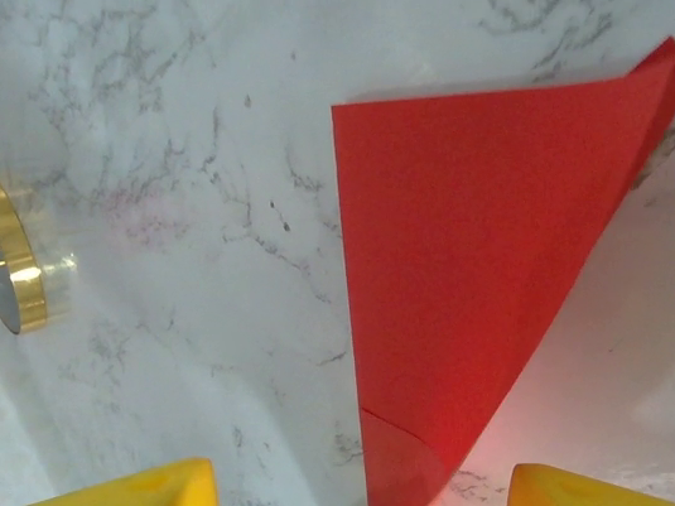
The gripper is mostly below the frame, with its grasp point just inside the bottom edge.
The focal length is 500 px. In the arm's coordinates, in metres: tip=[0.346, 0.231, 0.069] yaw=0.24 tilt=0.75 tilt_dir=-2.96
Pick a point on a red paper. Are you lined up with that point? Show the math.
Red paper: pixel (480, 197)
Where the gripper would land, going straight down: (509, 374)
Gap right in the picture ≈ -0.013 m
Gap up in the picture ≈ 0.045 m
Picture right, in the arm's axes = (cos(yaw), sin(yaw)) = (cos(0.24), sin(0.24)) = (0.971, 0.238)
Picture up, in the arm's axes = (-sin(yaw), cos(yaw)) = (-0.238, 0.971)
Move = gap right × picture right + gap up × picture up = -0.013 × (0.971, 0.238) + 0.045 × (-0.238, 0.971) = (-0.023, 0.041) m
Target = tip + move = (0.346, 0.231) + (-0.023, 0.041) = (0.323, 0.272) m
Distance to move = √((-0.023)² + 0.041²) = 0.047 m
Lined up (within 0.02 m)? 0.047 ≥ 0.02, so no
